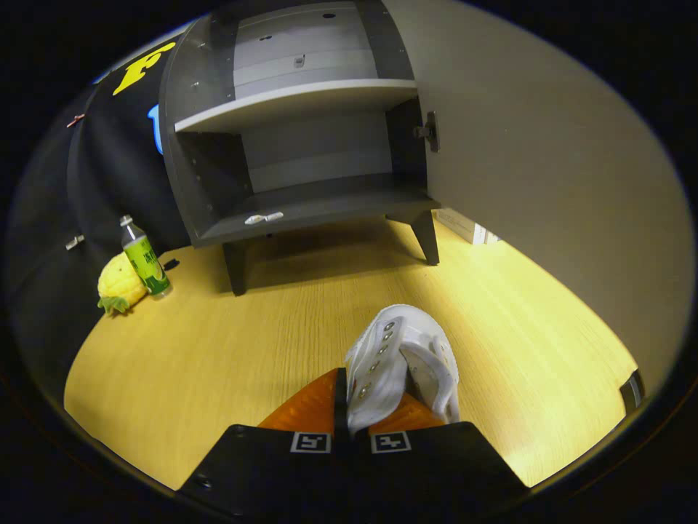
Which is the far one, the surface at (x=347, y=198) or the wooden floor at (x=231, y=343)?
My answer is the surface at (x=347, y=198).
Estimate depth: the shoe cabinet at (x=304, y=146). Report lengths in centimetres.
Roughly 48.1 cm from the viewpoint.
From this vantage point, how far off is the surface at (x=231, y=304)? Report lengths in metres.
About 0.347 m.
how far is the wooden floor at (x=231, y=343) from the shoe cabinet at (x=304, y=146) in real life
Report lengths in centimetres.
Roughly 47.6 cm in a straight line.
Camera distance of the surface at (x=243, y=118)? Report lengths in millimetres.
Estimated at 276 mm.
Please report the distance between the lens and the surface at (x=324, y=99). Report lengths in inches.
10.0 in.
